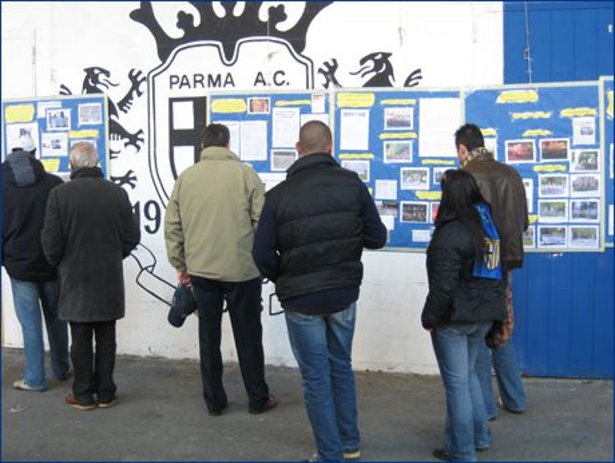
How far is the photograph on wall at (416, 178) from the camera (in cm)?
534.4
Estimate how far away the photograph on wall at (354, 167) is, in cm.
540.2
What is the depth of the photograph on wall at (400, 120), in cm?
533.6
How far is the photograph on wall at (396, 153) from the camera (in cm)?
535.9
